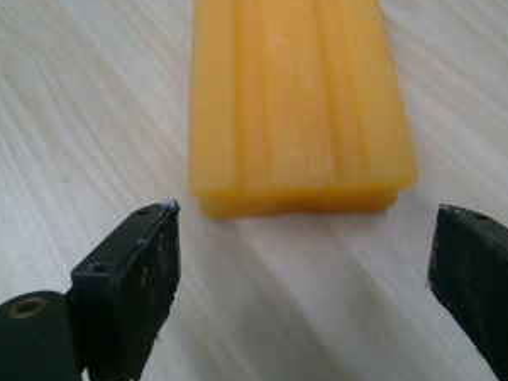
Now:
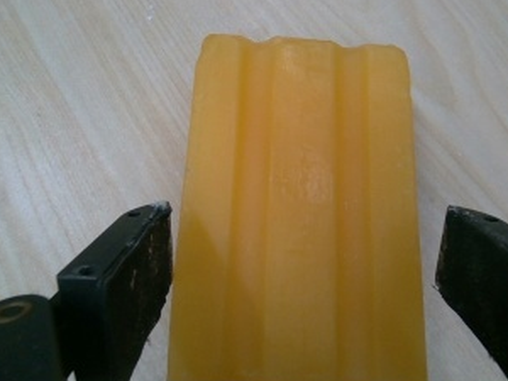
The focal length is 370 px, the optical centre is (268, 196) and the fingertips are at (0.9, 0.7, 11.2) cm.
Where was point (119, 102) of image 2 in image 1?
[131, 33]
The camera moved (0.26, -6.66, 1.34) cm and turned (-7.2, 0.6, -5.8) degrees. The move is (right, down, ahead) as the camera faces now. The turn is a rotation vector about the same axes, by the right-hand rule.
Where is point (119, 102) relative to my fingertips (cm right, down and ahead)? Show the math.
In image 1: (131, 33)
Lens distortion: small
Corrected for the turn = (131, 33) rotated by (7.2, -0.6, 5.8) degrees = (138, -41)
Shift in y = -41 - 102 = -143 px
Pixels from centre = -41 - 196 = -237 px
Depth = (focal length · move down - pixels from centre · move ahead) / shift = (370 · (-6.66) - (-237) · 1.34) / (-143) = (-2464.2 - (-317.58)) / (-143) = -2146.62 / (-143) = 15.0 cm
Right of the camera = (x - centre x) · depth / focal length = (119 - 268) · 15.0 / 370 = -6.0 cm
Down from the camera = (y - centre y) · depth / focal length = (102 - 196) · 15.0 / 370 = -3.8 cm
From the fingertips = (right, down, depth) - fingertips = (-6.0, -3.8, 15.0) - (0.9, 0.7, 11.2) = (-6.9, -4.5, 3.8) cm
Between the fingers? no
